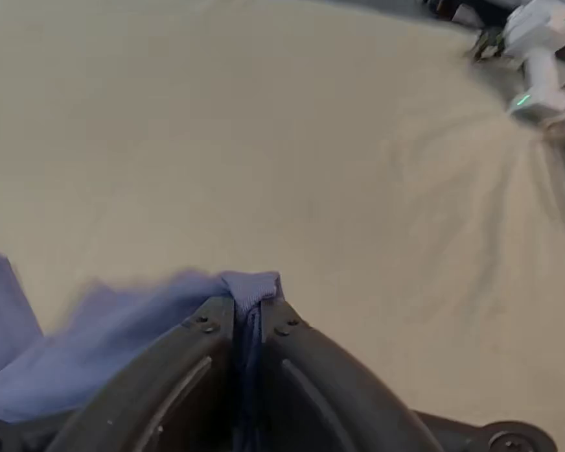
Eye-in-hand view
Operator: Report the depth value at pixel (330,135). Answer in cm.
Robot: 40.1 cm
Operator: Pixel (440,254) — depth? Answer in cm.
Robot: 33.2 cm
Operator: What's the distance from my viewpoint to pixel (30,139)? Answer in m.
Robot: 0.327 m
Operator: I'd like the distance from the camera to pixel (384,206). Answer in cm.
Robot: 35.4 cm
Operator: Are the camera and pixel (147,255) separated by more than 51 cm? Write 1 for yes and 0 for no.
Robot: 0
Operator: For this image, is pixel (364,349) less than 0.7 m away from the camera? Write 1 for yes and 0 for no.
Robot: 1
